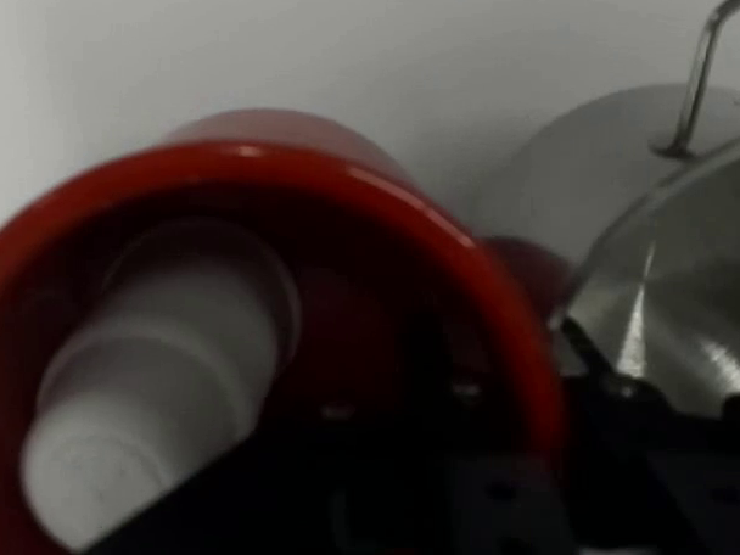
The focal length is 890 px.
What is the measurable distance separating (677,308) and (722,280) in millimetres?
12

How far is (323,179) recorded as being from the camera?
0.392 ft

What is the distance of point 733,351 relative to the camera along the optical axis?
0.703ft

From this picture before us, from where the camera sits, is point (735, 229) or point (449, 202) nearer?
point (735, 229)

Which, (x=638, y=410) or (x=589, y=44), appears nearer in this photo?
(x=638, y=410)

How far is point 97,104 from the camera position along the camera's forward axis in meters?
0.22

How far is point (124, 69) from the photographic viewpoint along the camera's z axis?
0.723ft

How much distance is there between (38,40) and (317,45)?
0.07 metres

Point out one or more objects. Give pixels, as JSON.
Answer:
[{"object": "tilted white cylinder", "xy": [151, 393]}]

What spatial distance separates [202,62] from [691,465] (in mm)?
158

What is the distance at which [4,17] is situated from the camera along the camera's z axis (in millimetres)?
214

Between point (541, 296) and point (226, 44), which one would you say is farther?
point (226, 44)

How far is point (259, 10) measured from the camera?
217 mm

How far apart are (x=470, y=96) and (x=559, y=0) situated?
31mm

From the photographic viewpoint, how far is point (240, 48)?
0.721 ft

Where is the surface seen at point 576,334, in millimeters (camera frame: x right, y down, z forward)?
(34, 9, 152)

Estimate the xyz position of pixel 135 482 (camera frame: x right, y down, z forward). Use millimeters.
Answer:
(-32, 28, 122)

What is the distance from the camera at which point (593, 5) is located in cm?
22.1
